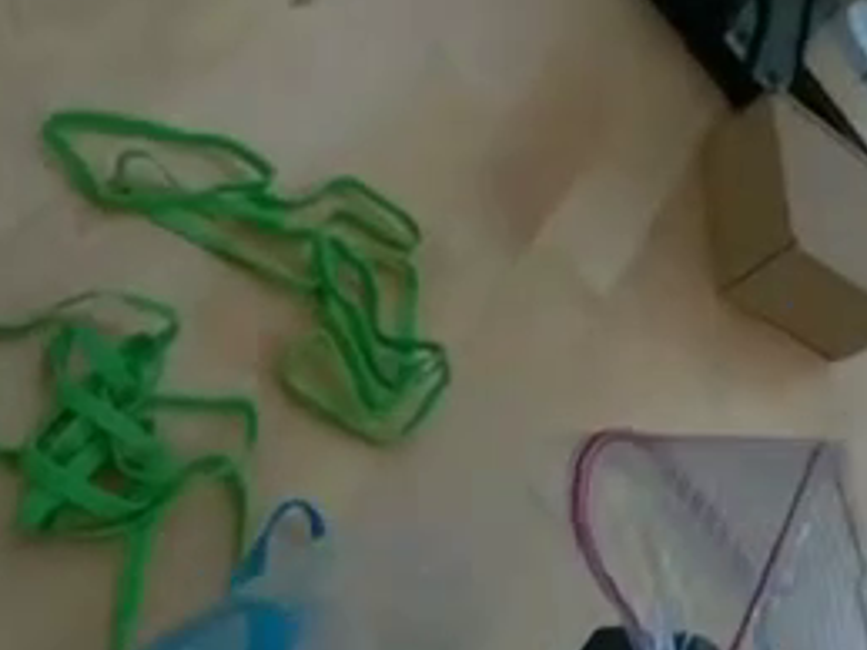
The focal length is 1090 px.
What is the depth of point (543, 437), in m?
0.439
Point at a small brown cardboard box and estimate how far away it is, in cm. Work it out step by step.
Position in the image: (805, 212)
Edges: (778, 99), (827, 356)
Apparent size = sqrt((827 - 778)**2 + (356 - 99)**2) = 262 px
True size ~ 13.8 cm
Depth = focal length * true size / apparent size = 1090 * 13.8 / 262 = 57.4 cm
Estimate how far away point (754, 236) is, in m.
0.549
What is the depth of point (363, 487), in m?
0.372
